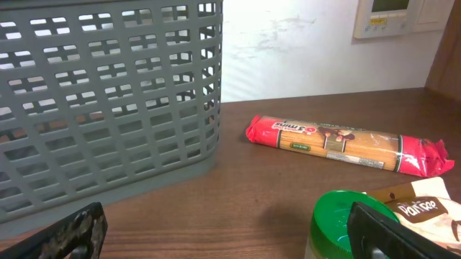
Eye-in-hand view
How far across, left or right, is the red-ended pasta pack at pixel (346, 144) from the jaws?
A: 7 inches left
B: 7 inches right
B
Please estimate how far the red-ended pasta pack at pixel (346, 144) lies ahead of the gripper tips along its pointing axis.
A: 7 inches
B: 10 inches
B
